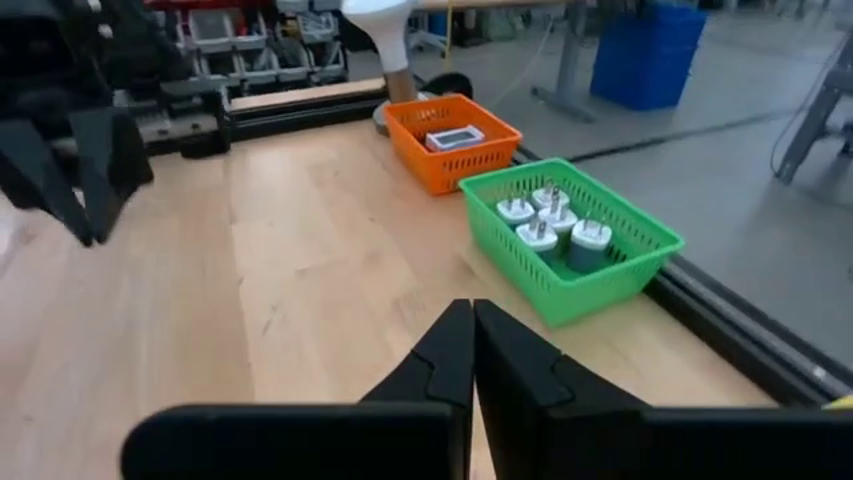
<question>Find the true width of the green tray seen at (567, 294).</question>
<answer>15.1cm.</answer>
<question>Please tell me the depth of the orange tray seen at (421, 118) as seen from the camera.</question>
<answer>56.1cm.</answer>
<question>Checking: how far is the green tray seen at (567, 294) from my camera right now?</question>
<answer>29.2cm.</answer>
